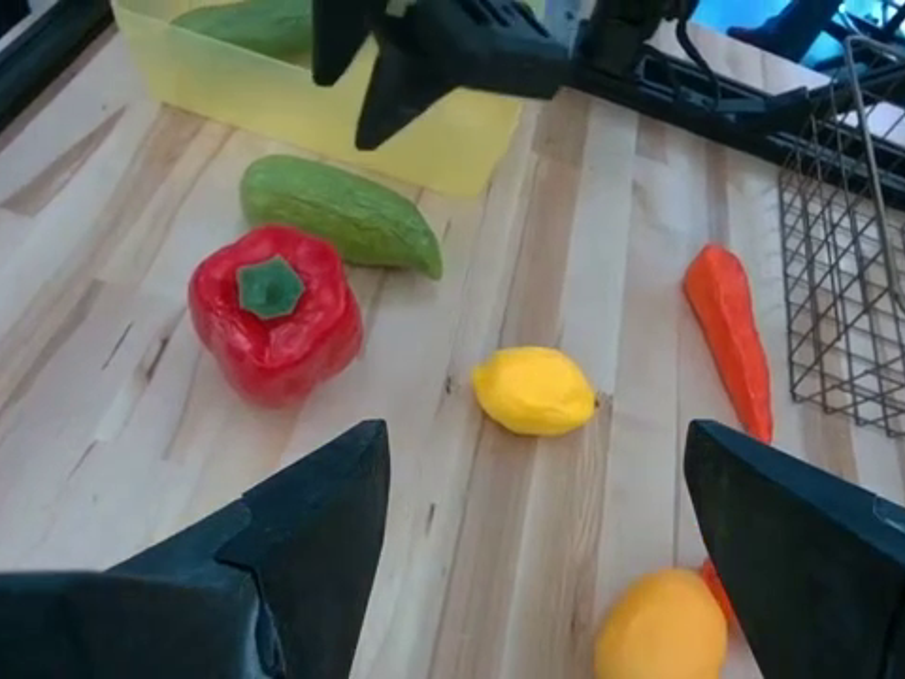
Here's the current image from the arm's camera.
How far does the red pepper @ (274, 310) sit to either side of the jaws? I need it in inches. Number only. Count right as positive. -4.1
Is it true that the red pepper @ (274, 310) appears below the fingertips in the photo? no
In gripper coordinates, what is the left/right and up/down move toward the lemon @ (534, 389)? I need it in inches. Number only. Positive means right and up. 0.6, -3.0
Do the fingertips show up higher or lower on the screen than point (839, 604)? higher
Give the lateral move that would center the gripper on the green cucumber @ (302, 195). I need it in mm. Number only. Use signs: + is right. -115
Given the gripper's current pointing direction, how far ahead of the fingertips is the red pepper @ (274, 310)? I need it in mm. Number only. 163
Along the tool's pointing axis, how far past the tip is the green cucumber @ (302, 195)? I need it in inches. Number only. 10.3
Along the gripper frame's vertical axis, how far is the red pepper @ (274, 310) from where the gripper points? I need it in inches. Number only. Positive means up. -0.9
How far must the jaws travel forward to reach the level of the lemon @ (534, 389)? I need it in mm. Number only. 201
